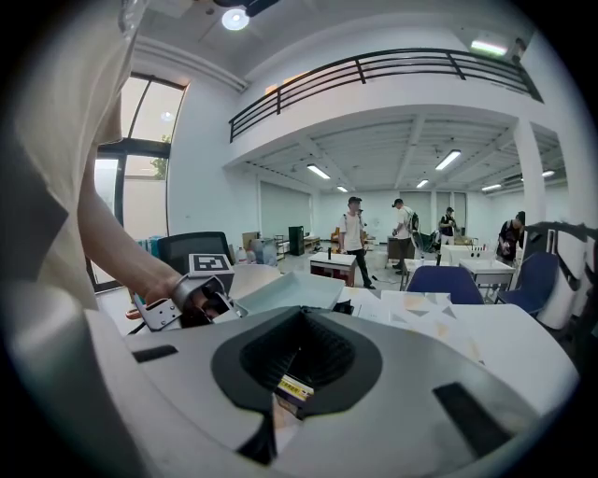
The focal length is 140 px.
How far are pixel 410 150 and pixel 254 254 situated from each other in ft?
14.654

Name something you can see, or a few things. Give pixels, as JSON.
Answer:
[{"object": "railed gallery", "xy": [374, 63]}]

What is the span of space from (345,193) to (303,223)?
2.295 meters

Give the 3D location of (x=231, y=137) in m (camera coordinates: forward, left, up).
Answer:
(3.021, 1.802, 2.601)

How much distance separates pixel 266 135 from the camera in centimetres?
219.3

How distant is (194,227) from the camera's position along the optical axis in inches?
104.63

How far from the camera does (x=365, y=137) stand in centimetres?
240.2

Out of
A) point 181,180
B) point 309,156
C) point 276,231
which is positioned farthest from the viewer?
point 276,231

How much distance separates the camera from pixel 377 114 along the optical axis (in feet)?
4.463

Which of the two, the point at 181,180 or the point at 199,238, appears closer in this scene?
the point at 199,238

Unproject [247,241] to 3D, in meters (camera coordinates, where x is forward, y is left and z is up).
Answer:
(3.901, 1.524, -0.129)

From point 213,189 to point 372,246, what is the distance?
5.860 metres

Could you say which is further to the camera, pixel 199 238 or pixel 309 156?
pixel 309 156

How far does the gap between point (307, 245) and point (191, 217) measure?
4.237 metres

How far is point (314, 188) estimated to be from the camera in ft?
19.847

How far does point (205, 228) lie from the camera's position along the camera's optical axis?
9.392 ft

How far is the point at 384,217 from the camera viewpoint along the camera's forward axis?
548.8cm

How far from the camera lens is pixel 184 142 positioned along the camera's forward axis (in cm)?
218.7
